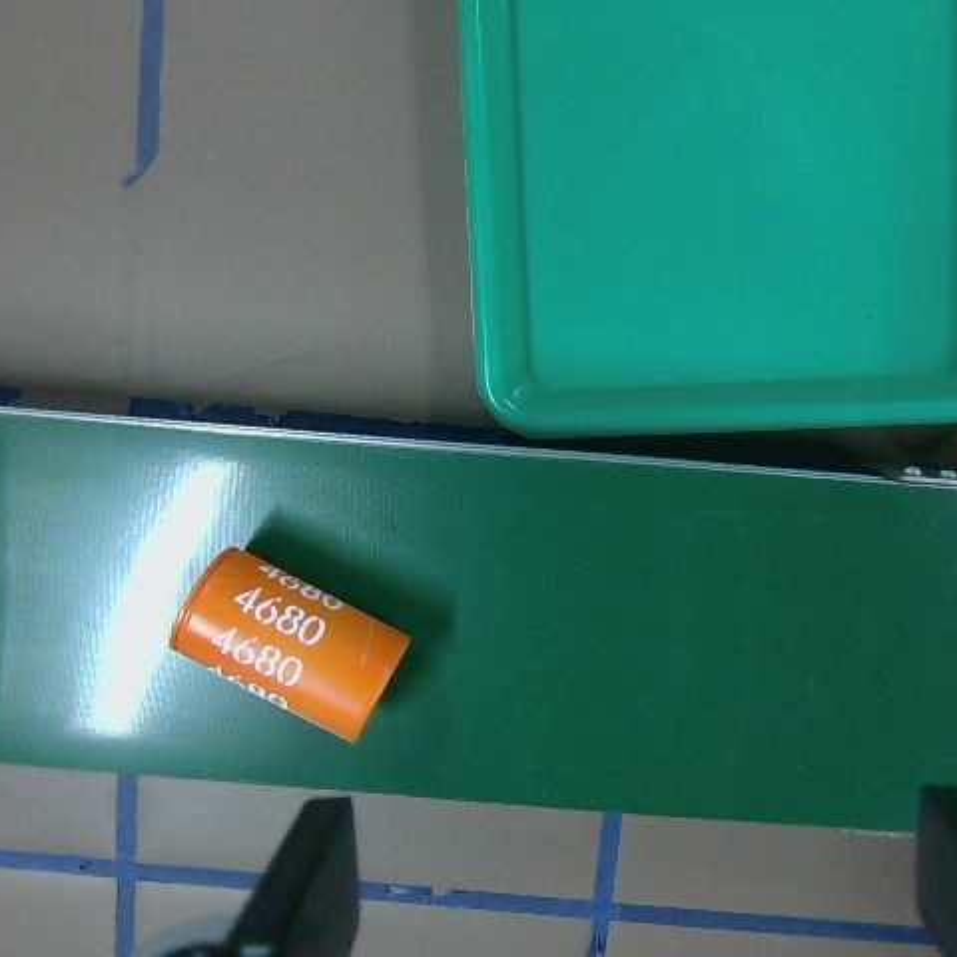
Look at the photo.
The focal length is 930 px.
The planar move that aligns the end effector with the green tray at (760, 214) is three inches to the right and six inches up.
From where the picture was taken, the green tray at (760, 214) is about seventeen inches away.
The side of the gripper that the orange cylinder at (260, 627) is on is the left.
